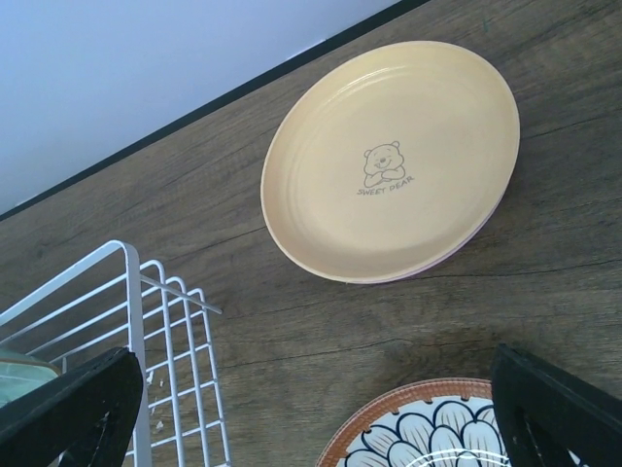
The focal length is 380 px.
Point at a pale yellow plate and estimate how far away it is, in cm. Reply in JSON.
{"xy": [392, 160], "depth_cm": 29.9}
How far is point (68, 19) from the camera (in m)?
0.369
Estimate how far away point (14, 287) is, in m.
0.539
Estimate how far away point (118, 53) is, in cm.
40.8
